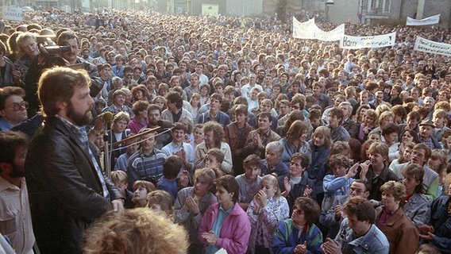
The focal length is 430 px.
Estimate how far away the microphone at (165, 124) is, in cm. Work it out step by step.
Edge pixels: (156, 123), (173, 125)
Real size across the line of sight: about 14.8 cm
Size in pixels = sqrt((173 - 156)^2 + (125 - 123)^2) = 17 px
Depth = focal length * real size / size in pixels = 430 * 14.8 / 17 = 374.4 cm
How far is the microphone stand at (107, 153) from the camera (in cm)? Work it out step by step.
Edge pixels: (106, 121), (107, 176)
Real size across the line of sight: about 38.9 cm
Size in pixels = sqrt((107 - 106)^2 + (176 - 121)^2) = 55 px
Depth = focal length * real size / size in pixels = 430 * 38.9 / 55 = 304.1 cm
